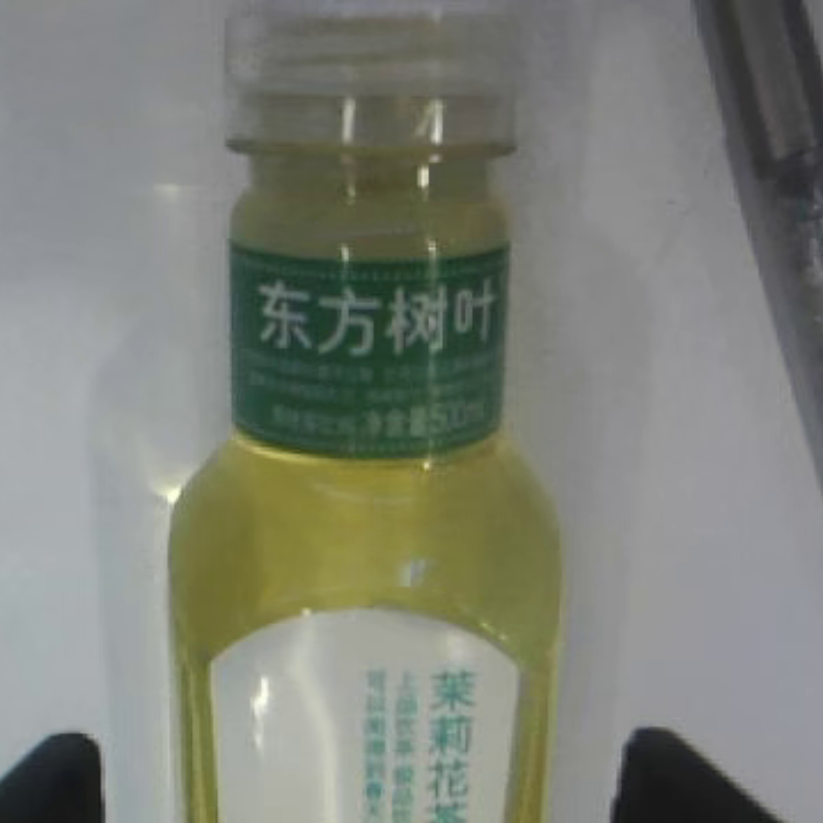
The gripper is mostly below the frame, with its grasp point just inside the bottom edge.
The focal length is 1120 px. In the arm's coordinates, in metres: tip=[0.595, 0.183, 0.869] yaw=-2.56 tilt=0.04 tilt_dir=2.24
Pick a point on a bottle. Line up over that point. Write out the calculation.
Bottle: pixel (365, 555)
Spot straight below the gripper: (356, 634)
Offset right in the picture ≈ 0.000 m
Offset up in the picture ≈ 0.009 m
Picture right, in the arm's axes = (cos(yaw), sin(yaw)) = (cos(-2.56), sin(-2.56)) = (-0.836, -0.549)
Picture up, in the arm's axes = (-sin(yaw), cos(yaw)) = (0.549, -0.836)
Move = offset right × picture right + offset up × picture up = 0.000 × (-0.836, -0.549) + 0.009 × (0.549, -0.836) = (0.005, -0.008) m
Target = tip + move = (0.595, 0.183) + (0.005, -0.008) = (0.600, 0.175) m
Length of the move = √(0.005² + (-0.008)²) = 0.009 m
Lined up before moving (within 0.02 m)? 0.009 < 0.02, so yes
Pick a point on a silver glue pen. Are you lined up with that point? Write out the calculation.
Silver glue pen: pixel (798, 193)
Spot straight below the gripper: (356, 634)
Offset right in the picture ≈ 0.071 m
Offset up in the picture ≈ 0.051 m
Picture right, in the arm's axes = (cos(yaw), sin(yaw)) = (cos(-2.56), sin(-2.56)) = (-0.836, -0.549)
Picture up, in the arm's axes = (-sin(yaw), cos(yaw)) = (0.549, -0.836)
Move = offset right × picture right + offset up × picture up = 0.071 × (-0.836, -0.549) + 0.051 × (0.549, -0.836) = (-0.031, -0.082) m
Target = tip + move = (0.595, 0.183) + (-0.031, -0.082) = (0.564, 0.101) m
Length of the move = √((-0.031)² + (-0.082)²) = 0.088 m
Lined up (within 0.02 m)? 0.088 ≥ 0.02, so no
